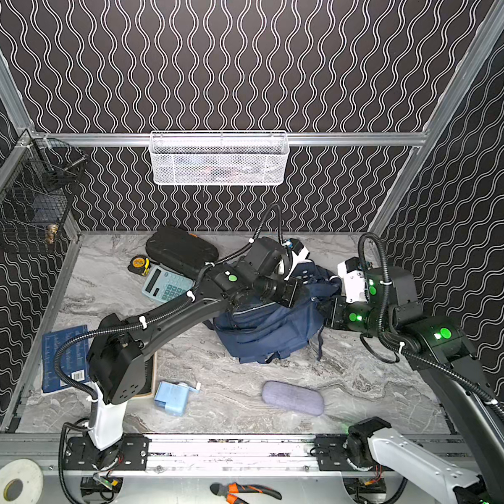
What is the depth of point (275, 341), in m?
0.71
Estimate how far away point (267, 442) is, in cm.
78.8
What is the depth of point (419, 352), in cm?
45.1
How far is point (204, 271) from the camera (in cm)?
59.2
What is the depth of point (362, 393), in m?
0.85
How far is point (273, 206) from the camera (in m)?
0.61
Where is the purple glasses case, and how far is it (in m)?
(303, 400), 0.810 m
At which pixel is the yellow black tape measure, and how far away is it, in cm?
(140, 264), 109.0 cm
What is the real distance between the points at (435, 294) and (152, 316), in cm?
86.2
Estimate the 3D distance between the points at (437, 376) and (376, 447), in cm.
28.6
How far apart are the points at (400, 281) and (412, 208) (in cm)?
70.2
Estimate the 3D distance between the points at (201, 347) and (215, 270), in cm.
42.0
